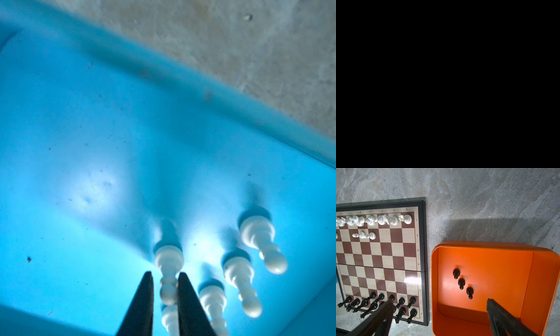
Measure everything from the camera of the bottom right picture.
distance from fingertips to the orange tray at pixel (545, 284) ... 172 millimeters.
